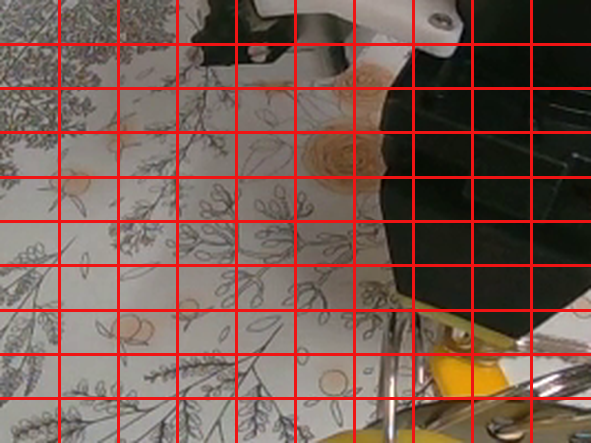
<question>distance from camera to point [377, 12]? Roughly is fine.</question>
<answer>202 mm</answer>
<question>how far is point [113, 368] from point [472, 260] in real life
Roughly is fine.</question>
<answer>123 mm</answer>
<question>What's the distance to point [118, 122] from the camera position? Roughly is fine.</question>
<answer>345 mm</answer>
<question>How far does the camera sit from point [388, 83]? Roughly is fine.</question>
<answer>361 mm</answer>
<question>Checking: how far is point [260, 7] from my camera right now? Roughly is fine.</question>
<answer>213 mm</answer>
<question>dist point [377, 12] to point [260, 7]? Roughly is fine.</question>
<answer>30 mm</answer>
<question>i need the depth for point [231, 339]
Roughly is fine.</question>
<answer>284 mm</answer>
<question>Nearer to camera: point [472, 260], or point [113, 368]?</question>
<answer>point [472, 260]</answer>
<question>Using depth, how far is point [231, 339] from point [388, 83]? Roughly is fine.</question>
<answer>137 mm</answer>
